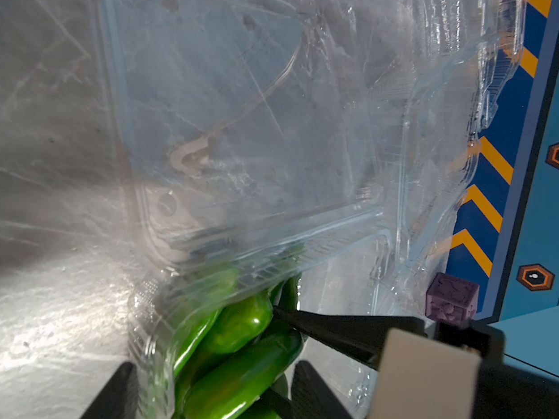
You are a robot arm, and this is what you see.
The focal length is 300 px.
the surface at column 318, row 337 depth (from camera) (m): 0.188
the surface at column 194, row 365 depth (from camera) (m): 0.161
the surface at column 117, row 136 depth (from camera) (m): 0.117
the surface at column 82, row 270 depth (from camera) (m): 0.115
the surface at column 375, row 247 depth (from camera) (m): 0.354
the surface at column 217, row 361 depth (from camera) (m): 0.168
